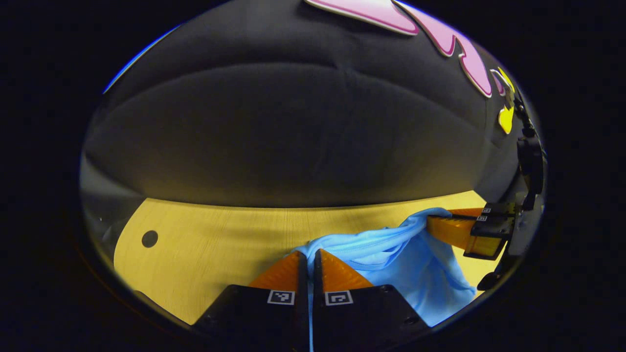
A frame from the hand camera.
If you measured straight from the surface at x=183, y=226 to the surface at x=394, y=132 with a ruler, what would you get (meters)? About 0.382 m.
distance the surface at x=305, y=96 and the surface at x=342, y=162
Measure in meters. About 0.102 m.
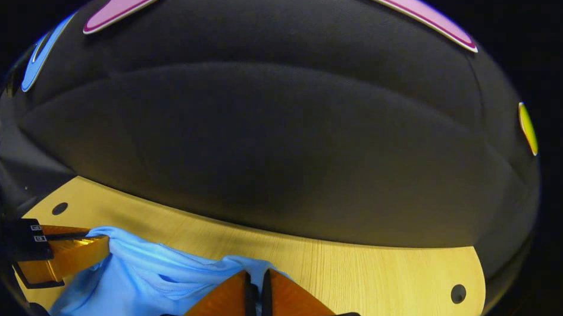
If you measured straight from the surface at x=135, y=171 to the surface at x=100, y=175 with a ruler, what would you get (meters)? About 0.149 m.
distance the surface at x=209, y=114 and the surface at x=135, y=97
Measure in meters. About 0.081 m.
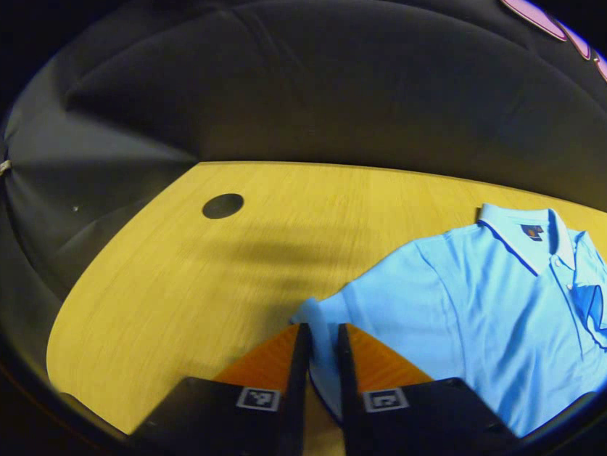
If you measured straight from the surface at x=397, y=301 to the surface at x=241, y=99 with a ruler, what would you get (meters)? About 0.299 m.
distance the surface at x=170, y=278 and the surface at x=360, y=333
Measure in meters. About 0.160 m.
